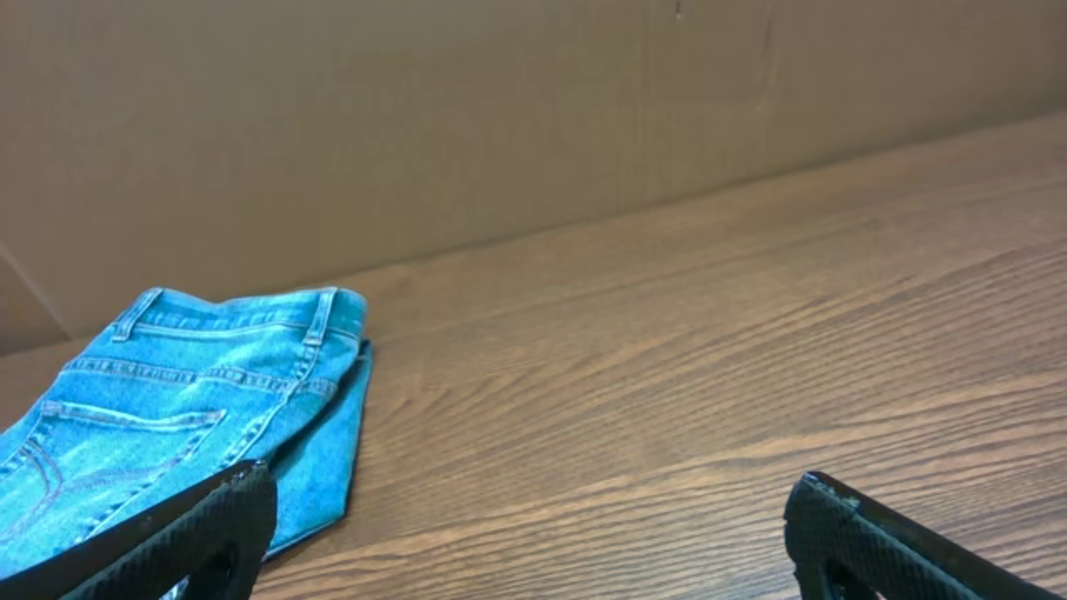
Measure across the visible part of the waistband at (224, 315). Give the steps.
Actual span ~ 19.3 cm
Endpoints: (120, 315), (364, 315)
Apparent span = 364 - 120 = 244 px
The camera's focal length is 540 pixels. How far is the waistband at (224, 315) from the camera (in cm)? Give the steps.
Distance from the camera = focal length * actual span / apparent span = 540 * 19.3 / 244 = 42.7 cm
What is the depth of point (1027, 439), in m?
0.279
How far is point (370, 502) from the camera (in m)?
0.320
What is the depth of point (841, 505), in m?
0.080
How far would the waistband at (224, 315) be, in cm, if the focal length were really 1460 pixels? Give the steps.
Distance from the camera = focal length * actual span / apparent span = 1460 * 19.3 / 244 = 115.5 cm
